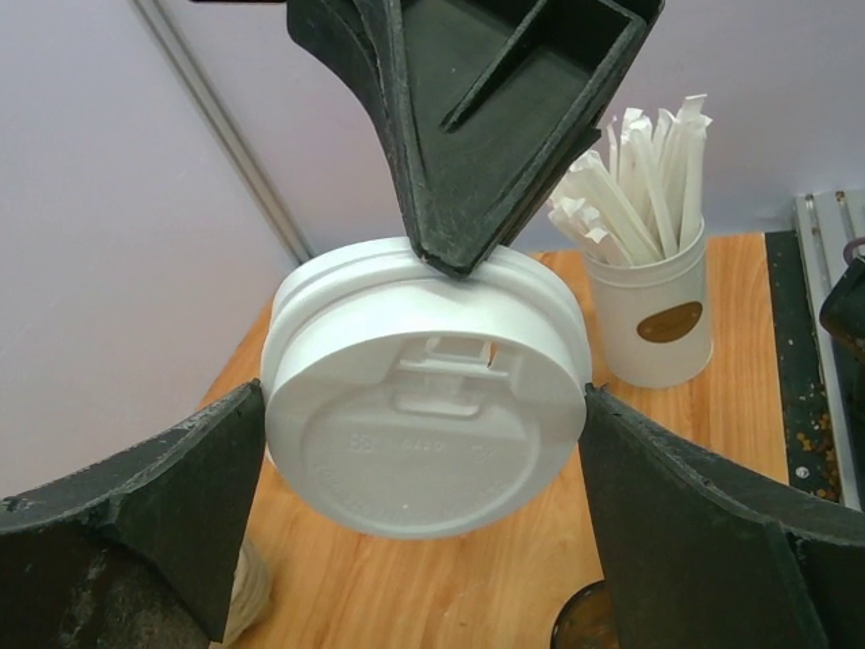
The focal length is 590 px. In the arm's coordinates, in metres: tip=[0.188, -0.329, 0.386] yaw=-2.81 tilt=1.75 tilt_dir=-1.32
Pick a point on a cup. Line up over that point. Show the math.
Cup: pixel (652, 298)
Spot straight below the gripper: (424, 398)
Offset right in the image ≈ 0.108 m
Offset up in the image ≈ 0.294 m
Image right, in the arm's axes = (cos(yaw), sin(yaw)) = (cos(-2.81), sin(-2.81)) = (-0.946, -0.326)
Image up, in the arm's axes = (-sin(yaw), cos(yaw)) = (0.326, -0.946)
Move = offset right * image right + offset up * image up = 0.108 * (-0.946, -0.326) + 0.294 * (0.326, -0.946) = (-0.006, -0.313) m
Target = tip + move = (0.188, -0.329) + (-0.006, -0.313) = (0.182, -0.642) m
Length of the move = sqrt((-0.006)^2 + (-0.313)^2) = 0.313 m
Lined up to begin with (within 0.02 m)? 0.313 >= 0.02, so no
